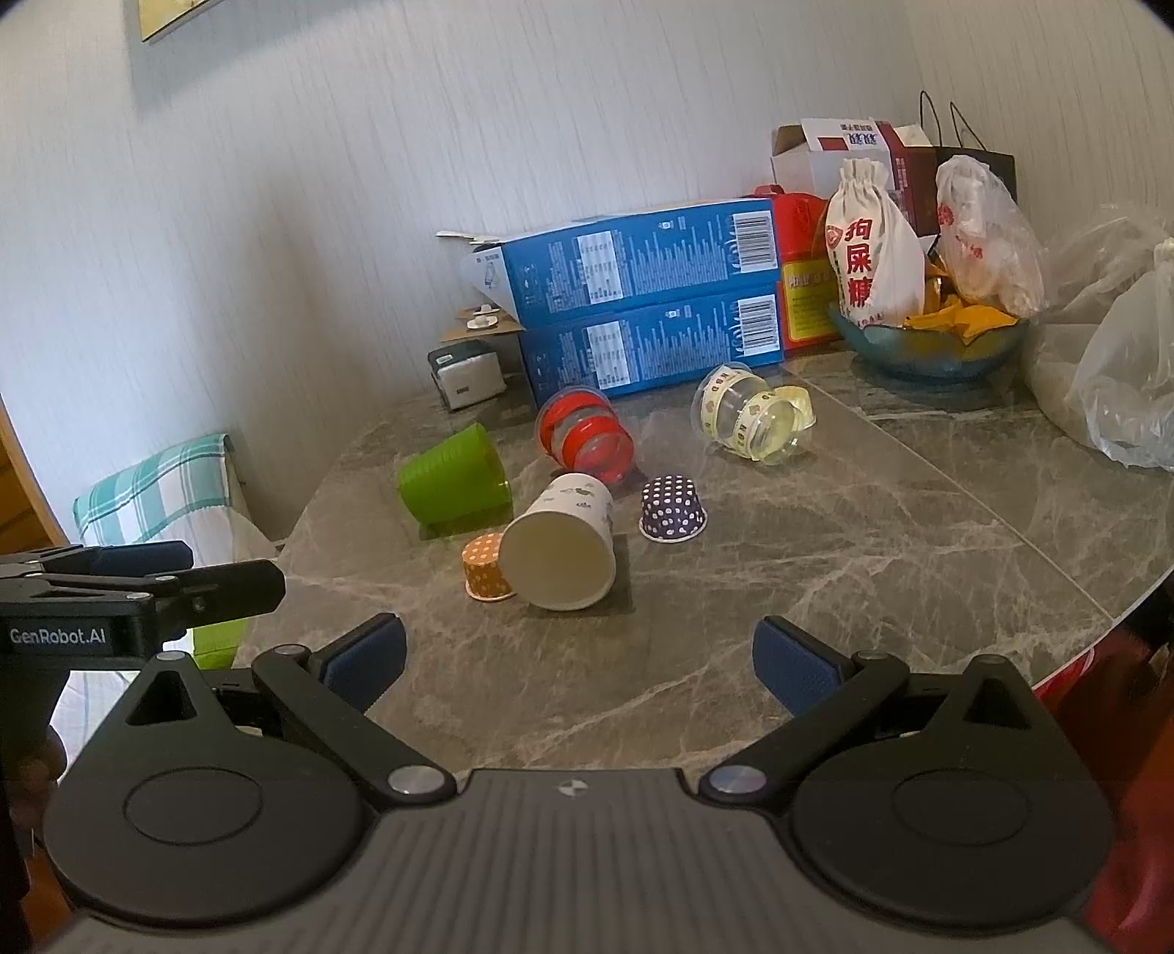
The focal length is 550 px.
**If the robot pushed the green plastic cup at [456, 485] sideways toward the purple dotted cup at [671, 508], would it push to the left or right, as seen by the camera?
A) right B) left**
A

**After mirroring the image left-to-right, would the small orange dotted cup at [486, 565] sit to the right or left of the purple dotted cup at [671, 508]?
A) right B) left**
A

